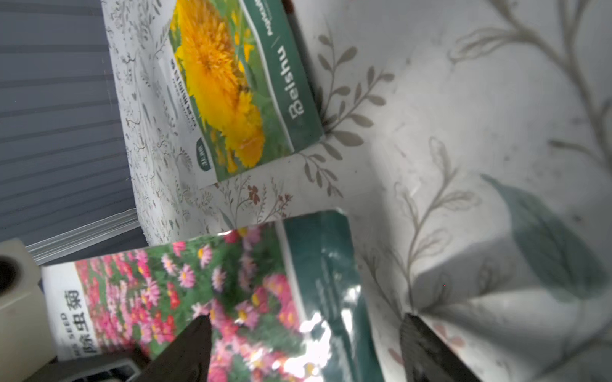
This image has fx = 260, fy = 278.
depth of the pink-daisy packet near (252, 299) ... 12 cm
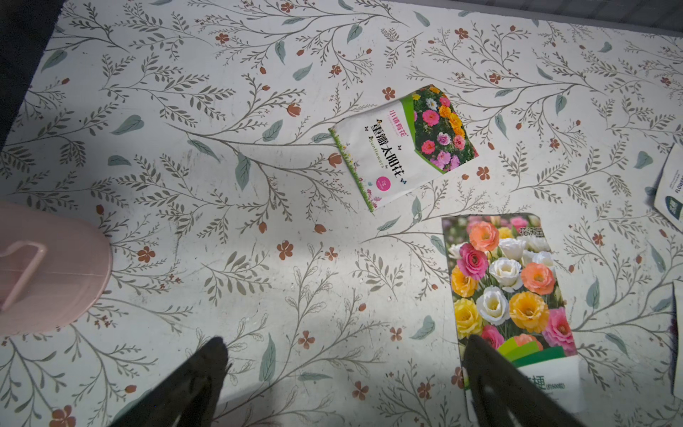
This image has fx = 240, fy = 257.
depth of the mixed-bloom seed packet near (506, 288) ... 25 cm
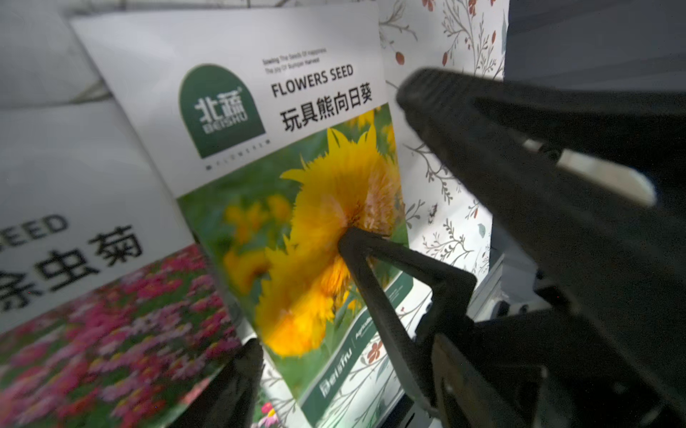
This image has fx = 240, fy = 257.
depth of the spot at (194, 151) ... 8 cm
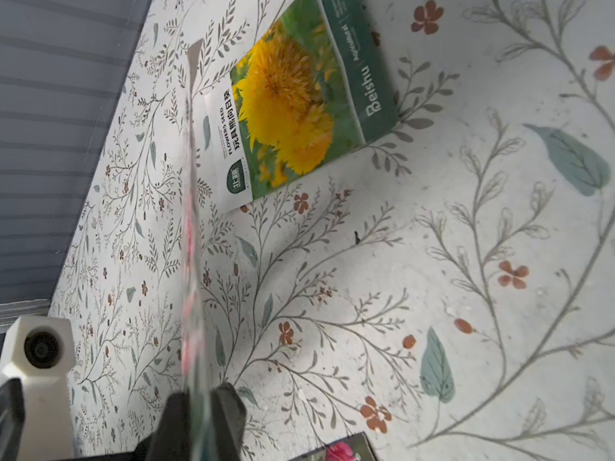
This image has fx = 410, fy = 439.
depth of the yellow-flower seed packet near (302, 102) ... 29 cm
